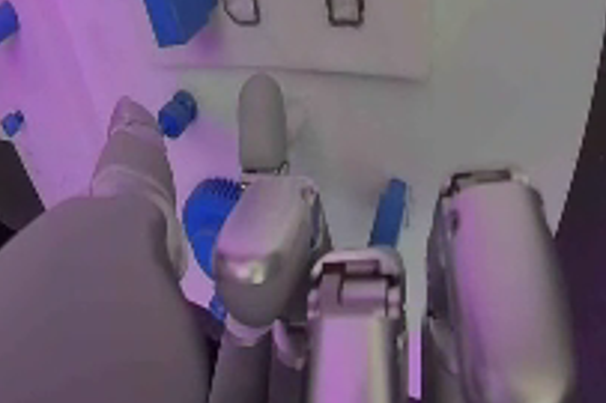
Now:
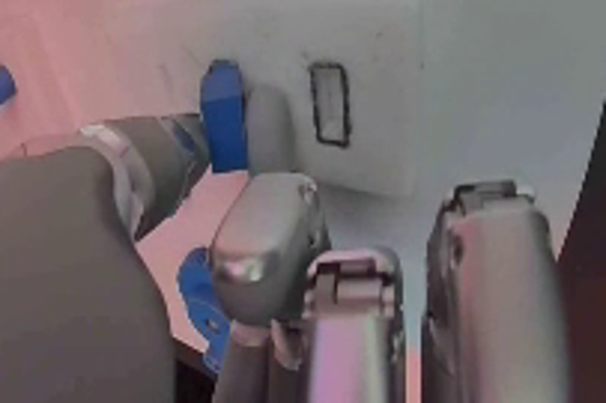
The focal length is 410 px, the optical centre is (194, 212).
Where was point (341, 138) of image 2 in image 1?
[355, 17]
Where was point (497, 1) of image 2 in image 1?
out of view
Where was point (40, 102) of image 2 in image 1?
[42, 34]
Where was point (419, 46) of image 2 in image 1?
out of view
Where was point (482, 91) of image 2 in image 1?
out of view
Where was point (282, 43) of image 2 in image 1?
out of view
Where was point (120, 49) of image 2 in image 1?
out of view
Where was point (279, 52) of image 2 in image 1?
out of view
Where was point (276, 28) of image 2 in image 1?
out of view
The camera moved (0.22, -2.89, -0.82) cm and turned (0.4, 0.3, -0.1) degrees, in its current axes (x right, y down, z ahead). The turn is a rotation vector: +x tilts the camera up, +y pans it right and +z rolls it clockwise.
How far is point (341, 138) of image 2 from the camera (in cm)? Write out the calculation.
Match in image 1: (355, 17)
Lens distortion: too large to triangulate
Estimated depth ≈ 12.5 cm
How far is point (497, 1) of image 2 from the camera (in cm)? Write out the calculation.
Match in image 1: out of view, so can't triangulate
Estimated depth ≈ 8.0 cm
